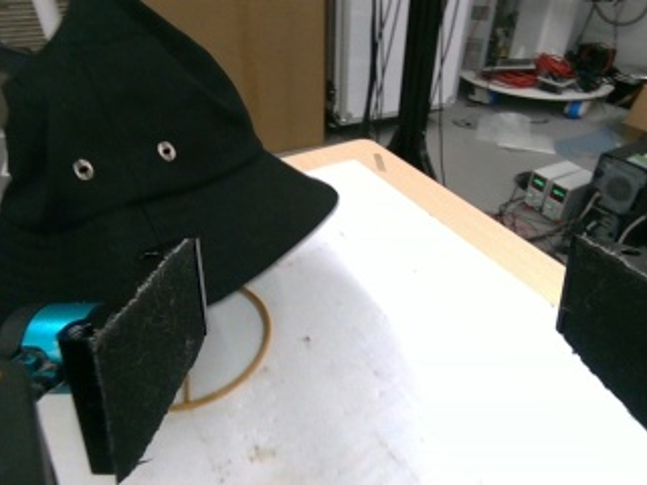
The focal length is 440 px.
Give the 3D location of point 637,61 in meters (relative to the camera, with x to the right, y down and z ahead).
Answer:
(2.114, -1.218, 2.872)

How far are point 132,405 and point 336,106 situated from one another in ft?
7.464

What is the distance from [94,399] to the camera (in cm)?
6.4

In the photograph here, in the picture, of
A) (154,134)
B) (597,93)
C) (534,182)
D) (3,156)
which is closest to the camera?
(154,134)

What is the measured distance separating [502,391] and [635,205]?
135.2 centimetres

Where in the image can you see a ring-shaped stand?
[229,350]

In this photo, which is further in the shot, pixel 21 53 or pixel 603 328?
pixel 21 53

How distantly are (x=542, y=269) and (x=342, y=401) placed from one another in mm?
305

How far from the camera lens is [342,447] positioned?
336mm

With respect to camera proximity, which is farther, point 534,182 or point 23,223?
point 534,182

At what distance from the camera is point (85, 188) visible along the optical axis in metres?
0.225

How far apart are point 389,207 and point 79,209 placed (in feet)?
1.454

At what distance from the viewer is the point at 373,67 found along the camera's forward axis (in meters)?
1.333

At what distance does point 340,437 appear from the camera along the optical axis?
0.343m

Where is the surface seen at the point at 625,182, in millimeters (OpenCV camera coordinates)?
(974, -192, 1381)

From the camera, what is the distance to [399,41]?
6.910 feet

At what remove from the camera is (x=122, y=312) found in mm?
68

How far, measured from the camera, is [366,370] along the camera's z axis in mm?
393
